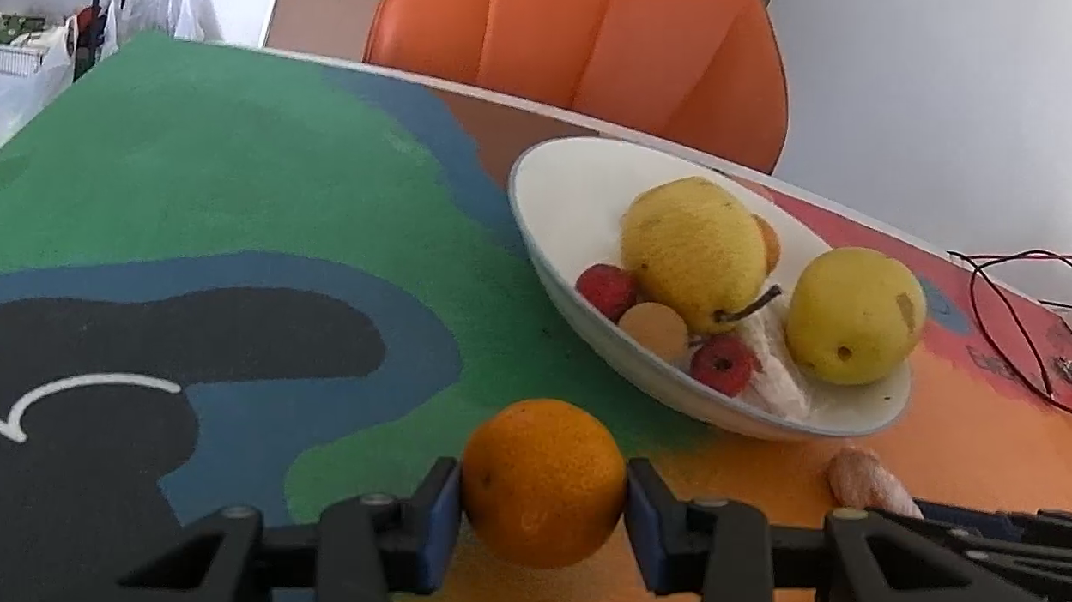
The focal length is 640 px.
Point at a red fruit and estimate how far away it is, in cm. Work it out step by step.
Position in the image: (603, 285)
Edge pixels: (588, 267), (629, 307)
Apparent size = √((629 - 588)² + (307 - 267)²) = 57 px
True size ≈ 2.2 cm
Depth = focal length × true size / apparent size = 640 × 2.2 / 57 = 24.7 cm
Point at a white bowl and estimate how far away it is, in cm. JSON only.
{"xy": [570, 189], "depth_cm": 29.7}
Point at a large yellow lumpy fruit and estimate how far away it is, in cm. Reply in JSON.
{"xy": [693, 255], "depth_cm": 23.5}
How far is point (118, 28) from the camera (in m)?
1.273
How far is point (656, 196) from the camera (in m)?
0.254
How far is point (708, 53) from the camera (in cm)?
67.4
